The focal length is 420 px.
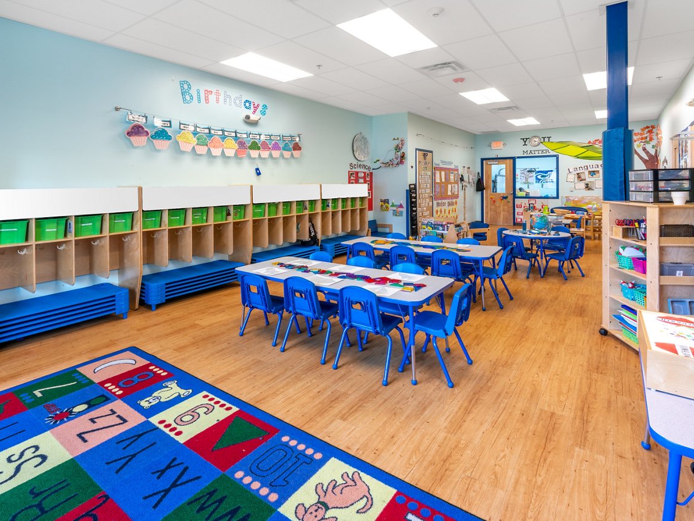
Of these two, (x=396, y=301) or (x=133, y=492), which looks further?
(x=396, y=301)

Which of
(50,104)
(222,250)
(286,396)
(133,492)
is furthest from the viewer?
(222,250)

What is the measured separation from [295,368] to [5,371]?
2.43 meters

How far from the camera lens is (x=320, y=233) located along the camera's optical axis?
782cm

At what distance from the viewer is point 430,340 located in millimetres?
4151

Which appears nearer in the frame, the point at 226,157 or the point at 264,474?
the point at 264,474

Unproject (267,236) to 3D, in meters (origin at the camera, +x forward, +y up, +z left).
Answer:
(6.73, 0.38, 1.27)

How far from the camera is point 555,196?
42.1 ft

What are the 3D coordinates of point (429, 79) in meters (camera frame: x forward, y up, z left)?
(6.68, 2.83, -1.28)

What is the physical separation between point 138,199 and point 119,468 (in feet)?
11.5

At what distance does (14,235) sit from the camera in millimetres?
3987

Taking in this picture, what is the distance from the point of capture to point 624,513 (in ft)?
6.48

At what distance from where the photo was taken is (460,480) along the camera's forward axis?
221 cm

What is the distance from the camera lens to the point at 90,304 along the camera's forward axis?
4.52 m

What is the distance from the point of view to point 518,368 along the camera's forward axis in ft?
11.6

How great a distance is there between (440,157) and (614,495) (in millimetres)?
10092

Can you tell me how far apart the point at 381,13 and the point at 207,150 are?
324cm

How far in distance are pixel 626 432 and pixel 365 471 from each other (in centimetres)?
162

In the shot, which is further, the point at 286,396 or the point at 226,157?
the point at 226,157

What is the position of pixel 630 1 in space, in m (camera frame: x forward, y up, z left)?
(4.06, 2.43, -2.65)

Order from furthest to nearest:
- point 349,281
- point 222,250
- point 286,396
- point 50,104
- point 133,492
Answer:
1. point 222,250
2. point 50,104
3. point 349,281
4. point 286,396
5. point 133,492

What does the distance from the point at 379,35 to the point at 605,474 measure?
454cm

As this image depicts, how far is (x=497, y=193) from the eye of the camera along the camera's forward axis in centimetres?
1412
